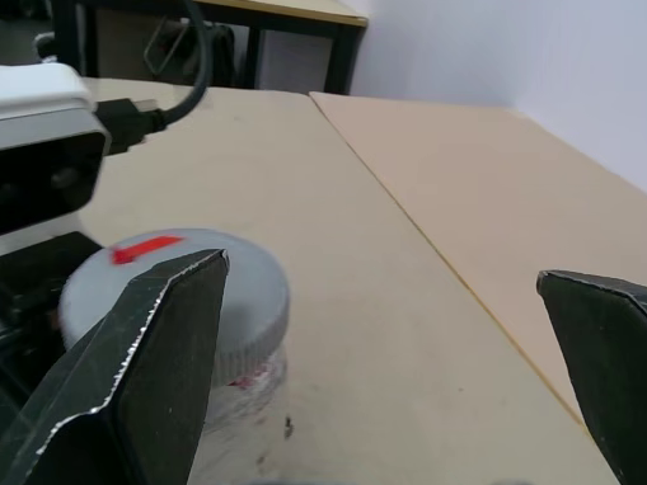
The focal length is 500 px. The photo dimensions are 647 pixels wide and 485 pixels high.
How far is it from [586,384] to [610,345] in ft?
0.036

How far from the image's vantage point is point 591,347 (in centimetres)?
8.2

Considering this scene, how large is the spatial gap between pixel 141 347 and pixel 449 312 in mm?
337

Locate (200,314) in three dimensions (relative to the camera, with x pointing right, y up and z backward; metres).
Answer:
(-0.021, -0.012, -0.087)

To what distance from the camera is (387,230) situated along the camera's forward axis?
0.462 meters

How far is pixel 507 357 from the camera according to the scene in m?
0.347

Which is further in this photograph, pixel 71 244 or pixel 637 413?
pixel 71 244

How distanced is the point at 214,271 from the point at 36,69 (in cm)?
10.2

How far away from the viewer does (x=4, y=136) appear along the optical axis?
0.135 metres

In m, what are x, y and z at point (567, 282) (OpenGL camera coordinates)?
(0.044, -0.007, -0.088)

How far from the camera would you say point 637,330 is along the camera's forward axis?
7.0 cm

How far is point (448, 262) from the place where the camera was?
0.435 meters

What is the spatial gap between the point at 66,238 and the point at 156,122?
0.055m

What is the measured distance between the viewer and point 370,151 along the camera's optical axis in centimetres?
59.9

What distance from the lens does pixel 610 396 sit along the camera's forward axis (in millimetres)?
77

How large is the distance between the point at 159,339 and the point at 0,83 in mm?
113

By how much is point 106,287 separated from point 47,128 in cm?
4.9

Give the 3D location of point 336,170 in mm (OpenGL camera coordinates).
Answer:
(14, 78, -544)

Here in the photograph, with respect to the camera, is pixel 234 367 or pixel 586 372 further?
pixel 234 367

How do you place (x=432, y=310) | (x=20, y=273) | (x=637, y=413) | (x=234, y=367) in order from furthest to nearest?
(x=432, y=310) > (x=20, y=273) > (x=234, y=367) > (x=637, y=413)

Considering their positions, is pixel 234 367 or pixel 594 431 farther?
pixel 234 367

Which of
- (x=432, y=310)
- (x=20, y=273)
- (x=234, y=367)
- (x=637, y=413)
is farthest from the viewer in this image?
(x=432, y=310)

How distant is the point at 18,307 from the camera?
0.160 m
